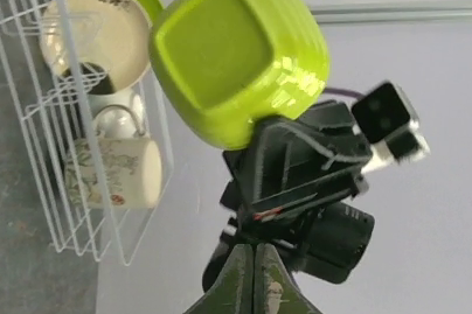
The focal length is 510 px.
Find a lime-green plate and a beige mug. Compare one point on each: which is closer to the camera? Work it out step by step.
Lime-green plate: pixel (240, 61), depth ≈ 26.6 cm
Beige mug: pixel (130, 154), depth ≈ 70.4 cm
Depths: 26.6 < 70.4
Closer: lime-green plate
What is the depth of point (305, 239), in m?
0.44
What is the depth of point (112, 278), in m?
0.90
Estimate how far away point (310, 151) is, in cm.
34.2
